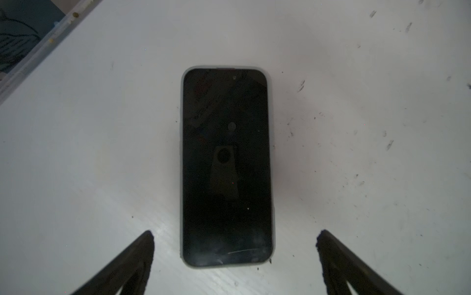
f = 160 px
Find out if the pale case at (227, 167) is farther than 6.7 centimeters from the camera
Yep.
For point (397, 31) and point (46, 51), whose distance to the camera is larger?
Point (397, 31).
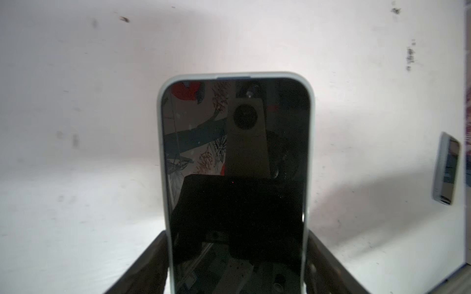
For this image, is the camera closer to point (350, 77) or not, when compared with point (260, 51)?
Nope.
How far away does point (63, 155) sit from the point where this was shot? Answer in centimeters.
13.3 centimeters.
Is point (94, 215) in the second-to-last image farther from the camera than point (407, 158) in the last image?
Nope.
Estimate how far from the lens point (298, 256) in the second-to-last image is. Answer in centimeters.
14.3 centimeters.
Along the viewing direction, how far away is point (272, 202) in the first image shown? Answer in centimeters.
13.8 centimeters.
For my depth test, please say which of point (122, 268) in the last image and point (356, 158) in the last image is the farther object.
Point (356, 158) in the last image.
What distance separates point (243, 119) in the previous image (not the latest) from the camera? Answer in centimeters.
14.1 centimeters.
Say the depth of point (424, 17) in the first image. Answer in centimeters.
17.8 centimeters.
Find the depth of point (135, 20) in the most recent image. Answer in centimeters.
15.3 centimeters.
